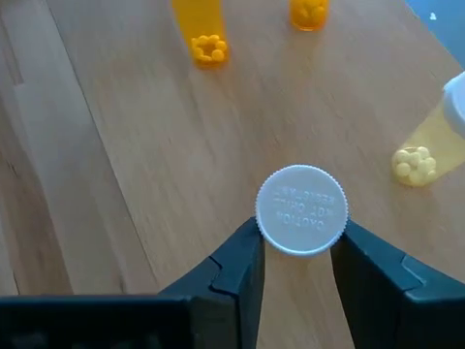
From the tips of the fingers, how far is it to the yellow bottle near (464, 123)? Reply in plain English.
Answer:
From the end effector fingertips to the yellow bottle near (464, 123) it is 2.4 inches.
gripper cam: up or down to line up with the white-capped bottle near (301, 209)? Reply in plain English.
Answer:
To point straight at the white-capped bottle near (301, 209), the robot's hand shifts in its camera picture up.
